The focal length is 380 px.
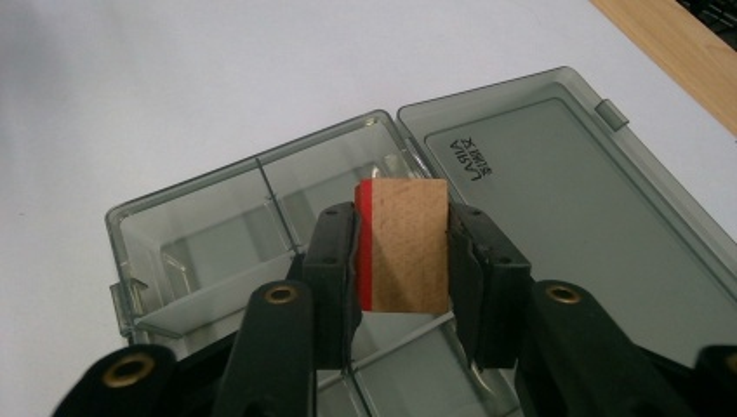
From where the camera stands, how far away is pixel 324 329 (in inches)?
2.84

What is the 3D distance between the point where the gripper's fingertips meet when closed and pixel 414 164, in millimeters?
71

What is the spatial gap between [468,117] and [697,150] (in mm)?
152

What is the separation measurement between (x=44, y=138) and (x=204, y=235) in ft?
0.378

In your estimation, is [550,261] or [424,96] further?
[424,96]

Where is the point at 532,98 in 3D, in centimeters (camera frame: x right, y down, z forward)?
(10.0, -6.7, 22.8)

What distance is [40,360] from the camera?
16.6 centimetres

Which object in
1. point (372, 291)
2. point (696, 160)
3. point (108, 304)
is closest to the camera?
point (372, 291)

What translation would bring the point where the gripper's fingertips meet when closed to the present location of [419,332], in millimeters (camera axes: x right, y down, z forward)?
(15, 51, 63)

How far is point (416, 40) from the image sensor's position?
262 millimetres

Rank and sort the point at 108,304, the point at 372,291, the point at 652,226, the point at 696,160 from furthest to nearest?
1. the point at 696,160
2. the point at 652,226
3. the point at 108,304
4. the point at 372,291

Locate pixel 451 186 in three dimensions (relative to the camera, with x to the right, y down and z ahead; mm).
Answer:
(43, -11, 194)

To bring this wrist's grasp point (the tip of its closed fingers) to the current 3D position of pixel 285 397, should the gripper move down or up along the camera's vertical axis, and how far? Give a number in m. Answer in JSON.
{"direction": "down", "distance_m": 0.017}

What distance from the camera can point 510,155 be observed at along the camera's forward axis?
0.212 m

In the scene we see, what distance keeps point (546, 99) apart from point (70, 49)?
0.993 feet

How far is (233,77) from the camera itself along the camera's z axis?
23.9 cm

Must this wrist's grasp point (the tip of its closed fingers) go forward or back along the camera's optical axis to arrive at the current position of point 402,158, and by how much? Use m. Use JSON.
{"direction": "forward", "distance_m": 0.071}

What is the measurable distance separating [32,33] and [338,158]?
0.225 m

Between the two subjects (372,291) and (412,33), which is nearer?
(372,291)

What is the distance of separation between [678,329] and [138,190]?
284 millimetres

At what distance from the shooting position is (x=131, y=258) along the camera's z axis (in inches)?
6.00

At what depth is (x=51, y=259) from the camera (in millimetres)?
184

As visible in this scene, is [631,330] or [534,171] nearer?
[631,330]

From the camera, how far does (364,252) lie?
9.1cm

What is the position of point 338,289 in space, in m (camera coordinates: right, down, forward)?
(-0.006, 0.015, 0.071)

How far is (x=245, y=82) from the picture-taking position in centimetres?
23.8

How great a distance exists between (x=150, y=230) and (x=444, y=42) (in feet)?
0.713
